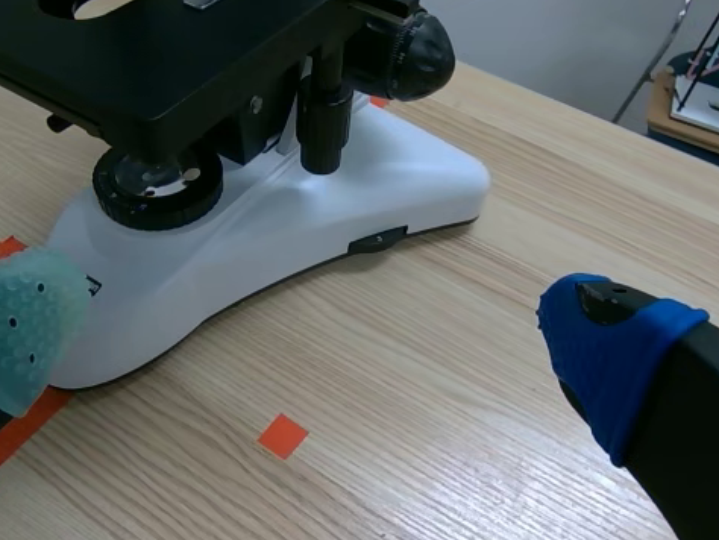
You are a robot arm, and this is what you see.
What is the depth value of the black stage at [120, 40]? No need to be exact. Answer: ~8in
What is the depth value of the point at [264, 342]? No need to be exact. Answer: ~14in
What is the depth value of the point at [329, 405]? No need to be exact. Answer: ~13in
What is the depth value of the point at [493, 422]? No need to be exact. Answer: ~13in
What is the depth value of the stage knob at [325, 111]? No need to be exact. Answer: ~11in
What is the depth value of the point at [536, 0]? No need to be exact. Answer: ~50in
